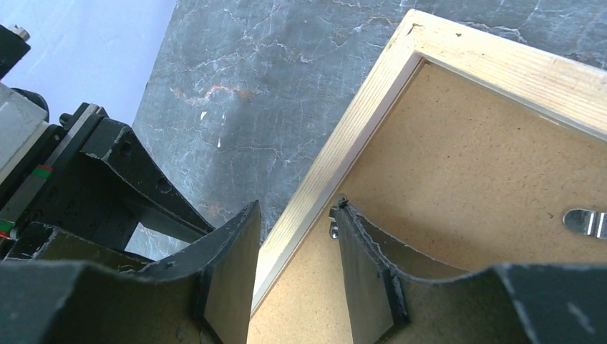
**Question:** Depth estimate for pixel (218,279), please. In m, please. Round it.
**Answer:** 0.07 meters

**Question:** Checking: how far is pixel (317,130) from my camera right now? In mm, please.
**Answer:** 189 millimeters

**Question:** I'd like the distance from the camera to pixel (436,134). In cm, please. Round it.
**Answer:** 13 centimeters

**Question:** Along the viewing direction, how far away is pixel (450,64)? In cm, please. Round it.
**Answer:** 12 centimeters

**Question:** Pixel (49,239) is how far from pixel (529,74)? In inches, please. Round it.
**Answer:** 7 inches

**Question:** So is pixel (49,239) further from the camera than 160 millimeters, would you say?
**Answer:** No

